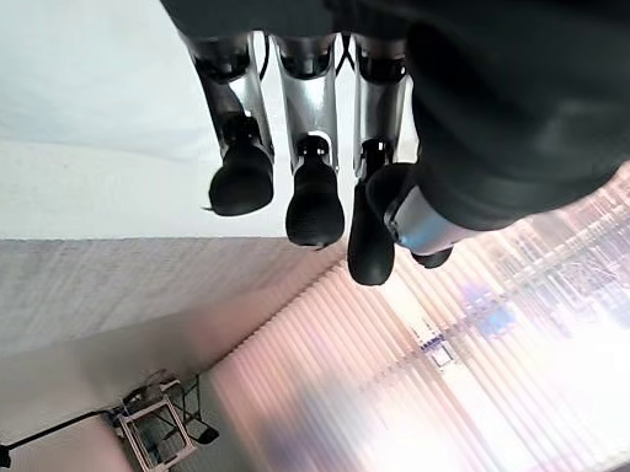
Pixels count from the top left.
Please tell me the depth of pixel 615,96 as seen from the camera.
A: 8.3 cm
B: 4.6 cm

B

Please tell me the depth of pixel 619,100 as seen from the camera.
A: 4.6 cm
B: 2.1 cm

A

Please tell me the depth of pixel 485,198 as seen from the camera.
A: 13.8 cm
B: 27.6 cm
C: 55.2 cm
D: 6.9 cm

D

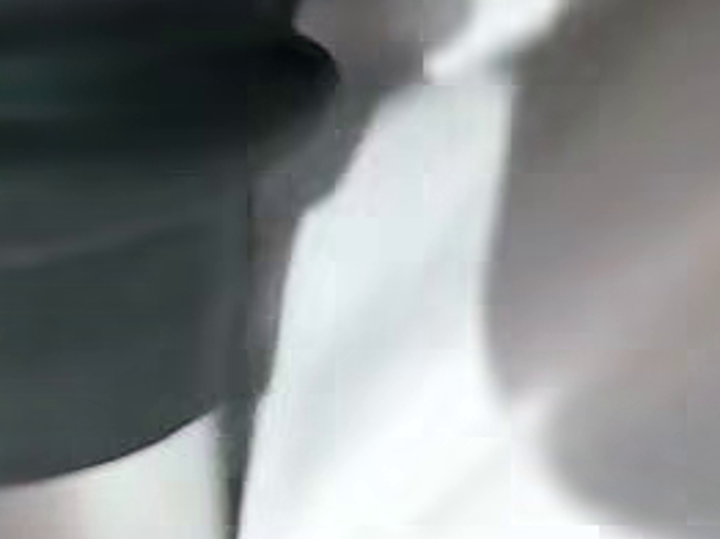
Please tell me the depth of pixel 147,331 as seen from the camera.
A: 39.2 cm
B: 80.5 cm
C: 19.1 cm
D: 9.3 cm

D

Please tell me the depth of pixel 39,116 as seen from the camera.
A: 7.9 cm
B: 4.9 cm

A

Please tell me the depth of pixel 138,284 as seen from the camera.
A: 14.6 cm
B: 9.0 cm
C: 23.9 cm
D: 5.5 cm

B

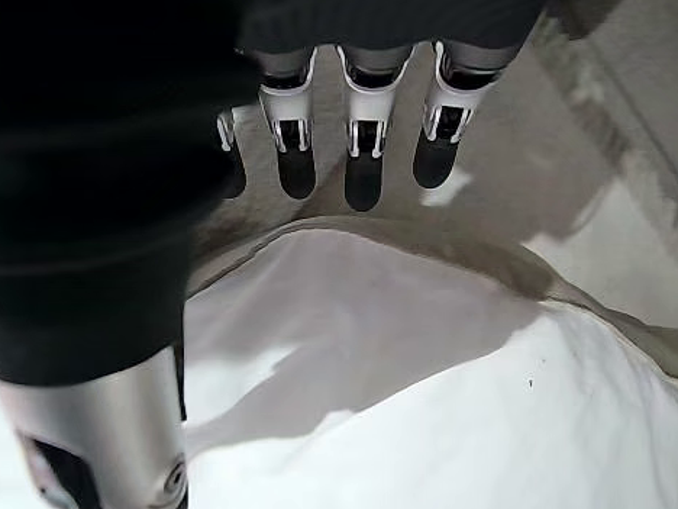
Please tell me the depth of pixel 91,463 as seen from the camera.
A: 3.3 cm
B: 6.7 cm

B

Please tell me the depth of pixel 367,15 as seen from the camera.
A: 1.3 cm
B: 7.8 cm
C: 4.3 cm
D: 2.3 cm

B

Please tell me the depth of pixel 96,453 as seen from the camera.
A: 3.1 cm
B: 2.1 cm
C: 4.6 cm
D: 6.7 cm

D

